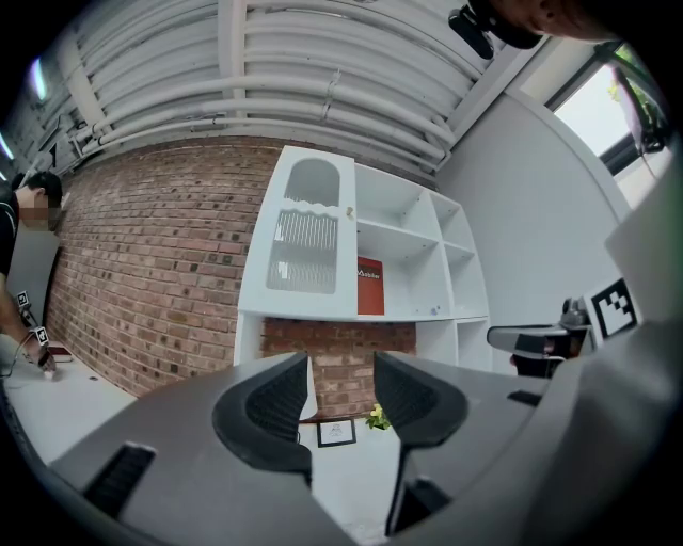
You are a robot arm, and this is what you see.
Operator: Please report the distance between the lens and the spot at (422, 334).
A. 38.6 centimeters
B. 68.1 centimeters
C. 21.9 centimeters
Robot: B
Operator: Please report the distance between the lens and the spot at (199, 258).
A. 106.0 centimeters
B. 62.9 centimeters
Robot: B
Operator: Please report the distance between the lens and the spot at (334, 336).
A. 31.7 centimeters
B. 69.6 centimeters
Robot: B
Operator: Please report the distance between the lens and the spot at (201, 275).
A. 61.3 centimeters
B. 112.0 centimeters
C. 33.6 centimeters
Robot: A
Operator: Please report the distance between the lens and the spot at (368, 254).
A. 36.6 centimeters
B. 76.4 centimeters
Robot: B
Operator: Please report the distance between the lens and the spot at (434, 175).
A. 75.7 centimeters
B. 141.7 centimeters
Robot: B
